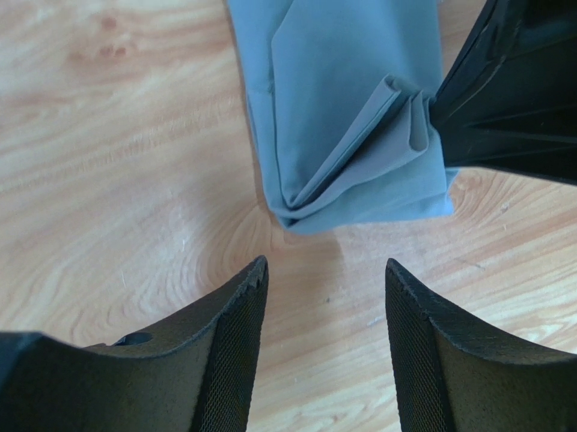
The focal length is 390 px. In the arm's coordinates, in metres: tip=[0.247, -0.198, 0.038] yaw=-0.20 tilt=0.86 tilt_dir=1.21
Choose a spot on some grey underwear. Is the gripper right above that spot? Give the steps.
Grey underwear: at (344, 81)
Where the gripper would land: (313, 259)
Error right in the picture ≈ 0.011 m
Error up in the picture ≈ 0.078 m
Picture right, in the arm's axes = (cos(yaw), sin(yaw)) = (cos(-0.20), sin(-0.20)) = (0.980, -0.199)
Picture up, in the arm's axes = (-sin(yaw), cos(yaw)) = (0.199, 0.980)
Move = error right × picture right + error up × picture up = 0.011 × (0.980, -0.199) + 0.078 × (0.199, 0.980) = (0.026, 0.074) m
Goal = tip + move = (0.247, -0.198) + (0.026, 0.074) = (0.273, -0.124) m
Length of the move = √(0.026² + 0.074²) = 0.078 m
Lined up (within 0.02 m)? 0.078 ≥ 0.02, so no
